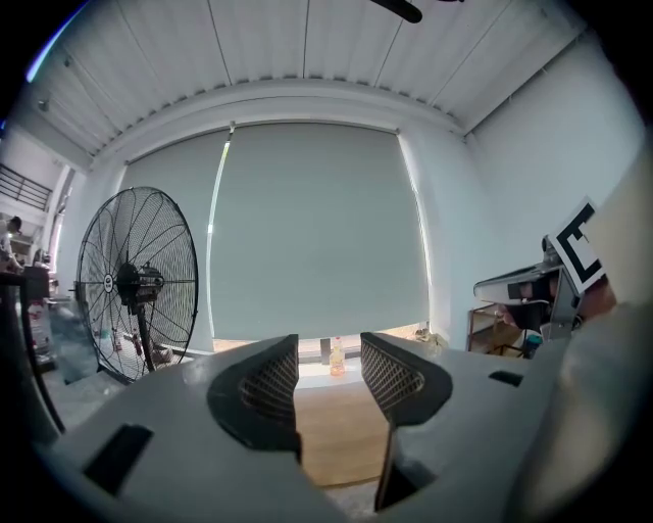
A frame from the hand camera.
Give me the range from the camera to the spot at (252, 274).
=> 101.0 centimetres.
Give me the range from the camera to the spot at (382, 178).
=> 124.2 centimetres.
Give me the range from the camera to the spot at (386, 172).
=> 125.8 centimetres.
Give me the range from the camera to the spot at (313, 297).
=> 104.5 centimetres.
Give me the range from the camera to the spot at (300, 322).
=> 101.2 centimetres.
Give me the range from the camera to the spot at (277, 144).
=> 115.6 centimetres.
